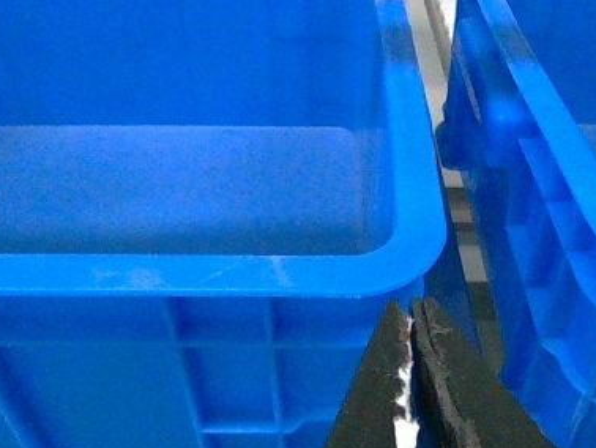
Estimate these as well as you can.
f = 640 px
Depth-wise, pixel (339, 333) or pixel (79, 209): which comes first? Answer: pixel (339, 333)
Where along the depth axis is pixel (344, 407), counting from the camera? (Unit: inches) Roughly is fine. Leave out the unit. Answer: 3
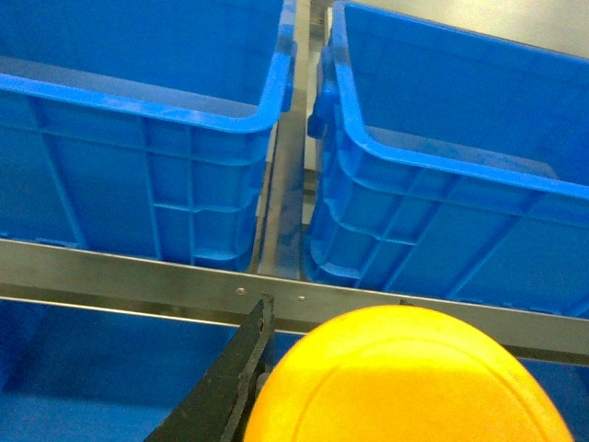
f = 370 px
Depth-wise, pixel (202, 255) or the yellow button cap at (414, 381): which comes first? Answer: yellow button cap at (414, 381)
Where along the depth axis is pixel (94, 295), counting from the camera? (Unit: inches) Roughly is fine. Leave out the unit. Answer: 13
